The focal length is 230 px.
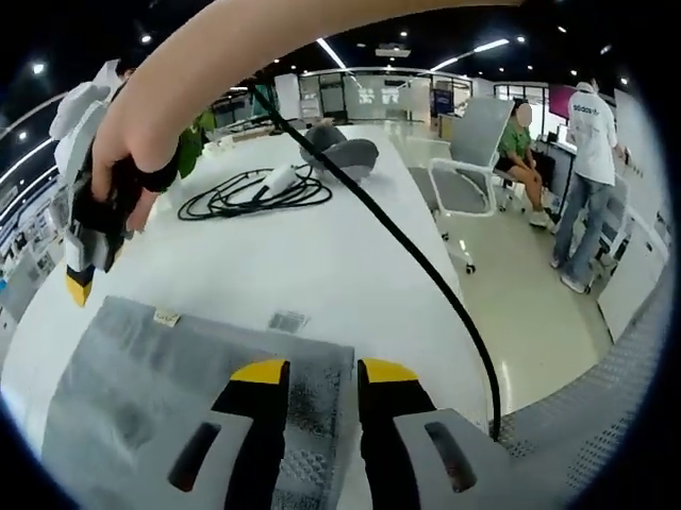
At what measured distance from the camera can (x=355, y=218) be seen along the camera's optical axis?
281 millimetres

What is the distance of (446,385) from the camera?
4.45 inches

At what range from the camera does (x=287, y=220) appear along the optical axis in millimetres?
294

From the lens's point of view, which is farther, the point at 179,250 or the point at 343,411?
the point at 179,250

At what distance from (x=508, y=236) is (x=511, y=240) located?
0.190ft

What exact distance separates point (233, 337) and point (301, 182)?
286 millimetres

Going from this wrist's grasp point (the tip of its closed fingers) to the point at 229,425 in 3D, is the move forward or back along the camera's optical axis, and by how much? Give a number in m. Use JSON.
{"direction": "back", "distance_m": 0.072}

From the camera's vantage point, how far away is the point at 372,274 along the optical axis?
0.653 feet

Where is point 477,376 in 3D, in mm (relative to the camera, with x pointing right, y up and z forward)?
(96, -78, 112)

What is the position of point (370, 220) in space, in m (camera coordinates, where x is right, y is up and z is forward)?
(0.047, 0.048, 0.274)

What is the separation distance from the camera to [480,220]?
167.9 cm

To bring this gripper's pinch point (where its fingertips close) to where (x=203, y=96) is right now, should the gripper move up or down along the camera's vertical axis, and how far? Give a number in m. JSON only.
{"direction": "up", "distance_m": 0.125}

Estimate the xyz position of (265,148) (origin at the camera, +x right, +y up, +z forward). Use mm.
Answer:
(-276, 456, 819)

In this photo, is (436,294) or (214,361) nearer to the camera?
(214,361)

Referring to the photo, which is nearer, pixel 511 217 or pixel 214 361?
pixel 214 361

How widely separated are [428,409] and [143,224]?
242 millimetres

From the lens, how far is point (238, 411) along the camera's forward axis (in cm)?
6.2

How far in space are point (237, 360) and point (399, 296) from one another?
134 millimetres

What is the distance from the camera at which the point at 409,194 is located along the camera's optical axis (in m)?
0.326

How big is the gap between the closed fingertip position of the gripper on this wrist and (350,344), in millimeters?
28

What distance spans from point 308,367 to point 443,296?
0.393 ft

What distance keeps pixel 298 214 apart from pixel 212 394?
246mm

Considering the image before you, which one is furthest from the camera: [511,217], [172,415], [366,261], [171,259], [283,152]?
[511,217]

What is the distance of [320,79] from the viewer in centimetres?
441.4

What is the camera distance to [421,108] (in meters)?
4.243

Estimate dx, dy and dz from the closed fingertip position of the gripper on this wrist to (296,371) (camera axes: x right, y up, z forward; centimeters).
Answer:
(-2.1, -2.3, 0.9)

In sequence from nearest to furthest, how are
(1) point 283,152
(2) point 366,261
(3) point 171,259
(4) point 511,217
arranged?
1. (2) point 366,261
2. (3) point 171,259
3. (1) point 283,152
4. (4) point 511,217
